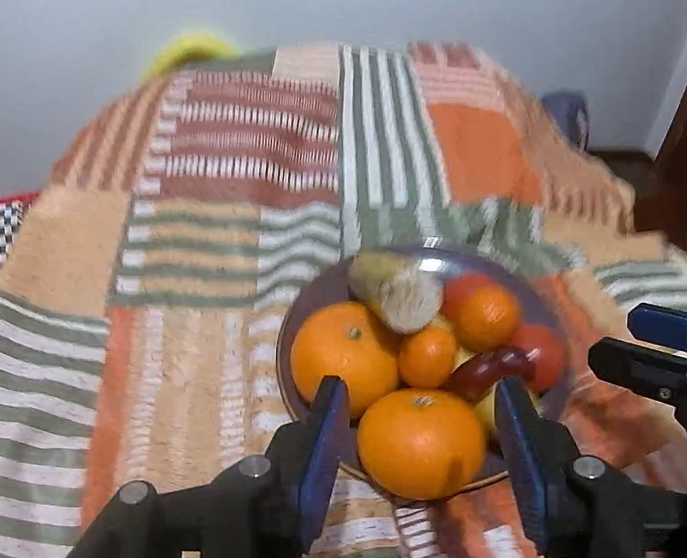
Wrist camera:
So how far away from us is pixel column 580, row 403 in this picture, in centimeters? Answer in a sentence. From where the picture was taken, pixel column 580, row 403 is about 23.0 cm away.
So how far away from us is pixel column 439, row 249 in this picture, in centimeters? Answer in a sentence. From where the picture was taken, pixel column 439, row 249 is about 32.6 cm away.
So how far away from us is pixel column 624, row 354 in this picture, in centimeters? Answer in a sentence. From where the picture was taken, pixel column 624, row 354 is about 13.6 cm away.
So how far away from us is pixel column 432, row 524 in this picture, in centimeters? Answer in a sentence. From where the picture was taken, pixel column 432, row 524 is about 19.1 cm away.
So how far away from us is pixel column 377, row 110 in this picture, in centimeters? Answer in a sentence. From where the picture was taken, pixel column 377, row 110 is about 47.0 cm away.
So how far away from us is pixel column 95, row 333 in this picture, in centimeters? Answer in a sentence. From where the picture was taken, pixel column 95, row 333 is about 27.8 cm away.
